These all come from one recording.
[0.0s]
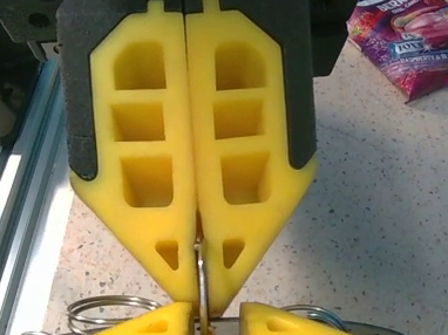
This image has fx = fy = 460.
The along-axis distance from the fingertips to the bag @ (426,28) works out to 37.4 centimeters.
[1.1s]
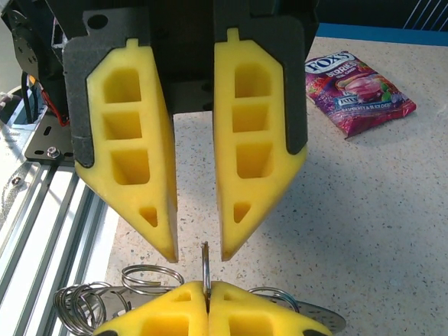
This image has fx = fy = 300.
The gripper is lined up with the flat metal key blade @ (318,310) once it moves 9.9 centimeters right and 14.3 centimeters down.
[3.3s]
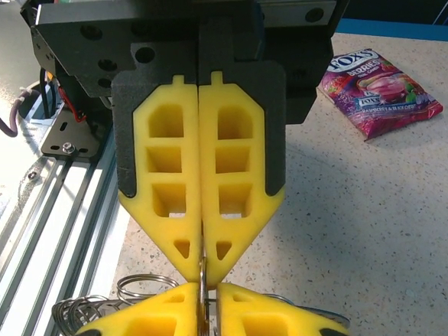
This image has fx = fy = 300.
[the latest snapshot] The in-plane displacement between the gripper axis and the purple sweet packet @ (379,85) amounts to 23.4 centimeters right and 1.8 centimeters up.
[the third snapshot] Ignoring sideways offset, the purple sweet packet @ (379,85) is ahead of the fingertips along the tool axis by 35.5 centimeters.
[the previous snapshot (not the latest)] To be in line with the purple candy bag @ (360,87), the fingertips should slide 21.5 centimeters right.
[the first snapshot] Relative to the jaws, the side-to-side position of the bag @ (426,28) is 20.1 centimeters right.
